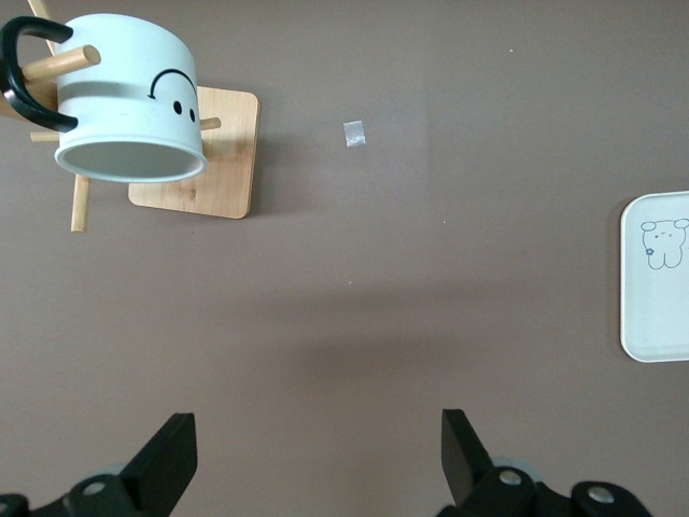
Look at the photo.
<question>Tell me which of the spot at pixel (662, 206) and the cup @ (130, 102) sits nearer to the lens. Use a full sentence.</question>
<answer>Of the spot at pixel (662, 206) and the cup @ (130, 102), nearest the camera position is the cup @ (130, 102).</answer>
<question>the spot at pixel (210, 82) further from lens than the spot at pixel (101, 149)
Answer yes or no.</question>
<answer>yes</answer>
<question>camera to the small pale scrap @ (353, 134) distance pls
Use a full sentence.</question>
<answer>The depth of the small pale scrap @ (353, 134) is 534 millimeters.</answer>
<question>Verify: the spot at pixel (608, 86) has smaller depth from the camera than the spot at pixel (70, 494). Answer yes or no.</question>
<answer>no</answer>
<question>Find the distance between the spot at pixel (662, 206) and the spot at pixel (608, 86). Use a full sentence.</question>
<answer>The distance from the spot at pixel (662, 206) to the spot at pixel (608, 86) is 165 millimeters.</answer>
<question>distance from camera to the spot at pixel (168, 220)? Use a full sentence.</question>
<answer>The depth of the spot at pixel (168, 220) is 562 millimeters.</answer>
